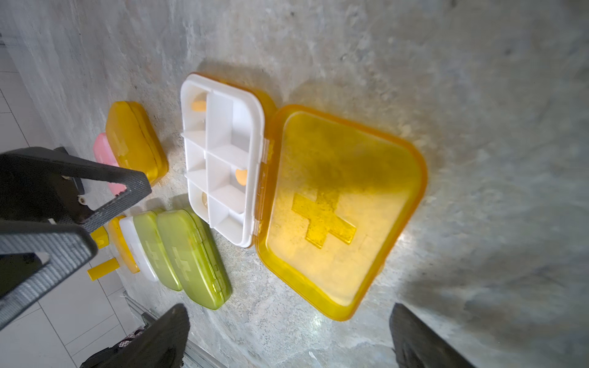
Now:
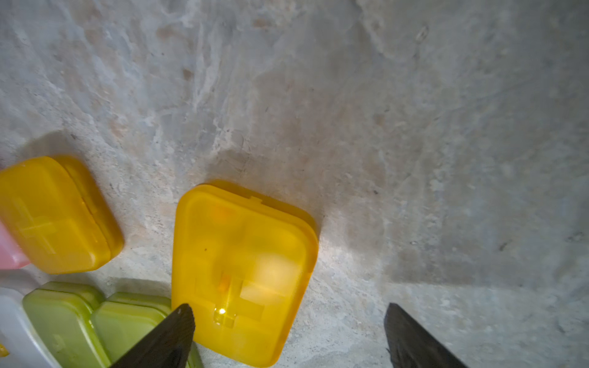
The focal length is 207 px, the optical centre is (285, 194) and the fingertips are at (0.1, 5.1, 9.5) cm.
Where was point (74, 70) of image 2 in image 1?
[127, 35]
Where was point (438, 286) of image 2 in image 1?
[389, 107]
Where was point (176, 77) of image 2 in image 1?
[160, 2]
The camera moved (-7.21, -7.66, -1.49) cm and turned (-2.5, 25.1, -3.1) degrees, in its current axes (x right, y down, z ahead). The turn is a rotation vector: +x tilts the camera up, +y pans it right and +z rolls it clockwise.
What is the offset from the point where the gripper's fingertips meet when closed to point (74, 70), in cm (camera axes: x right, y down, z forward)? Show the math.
Same point in image 1: (127, 35)
Lens distortion: small
Without the rotation = (127, 35) rotated by (2.5, -25.1, 3.1) degrees = (-111, -123)
Disparity in y = -123 - 70 = -193 px
Pixels from centre = -123 - 194 = -317 px
Depth = (focal length × move down - pixels from centre × move ahead) / disparity = (207 × (-7.66) - (-317) × (-1.49)) / (-193) = (-1585.62 - 472.33) / (-193) = -2057.95 / (-193) = 10.7 cm
Right of the camera ≈ -10.9 cm
Down from the camera ≈ -6.0 cm
From the fingertips = (right, down, depth) - fingertips = (-10.9, -6.0, 10.7) - (0.1, 5.1, 9.5) = (-11.0, -11.1, 1.2) cm
Would the fingertips close on that exact spot? no
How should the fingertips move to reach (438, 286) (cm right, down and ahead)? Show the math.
Same point in image 1: (389, 107)
Lens distortion: small
Without the rotation = (389, 107) rotated by (2.5, -25.1, 3.1) degrees = (296, 109)
Disparity in y = 109 - 286 = -177 px
Pixels from centre = 109 - 194 = -85 px
Depth = (focal length × move down - pixels from centre × move ahead) / disparity = (207 × (-7.66) - (-85) × (-1.49)) / (-177) = (-1585.62 - 126.65) / (-177) = -1712.27 / (-177) = 9.7 cm
Right of the camera ≈ 7.2 cm
Down from the camera ≈ 4.0 cm
From the fingertips = (right, down, depth) - fingertips = (7.2, 4.0, 9.7) - (0.1, 5.1, 9.5) = (7.1, -1.1, 0.2) cm
Would the fingertips close on that exact spot? no
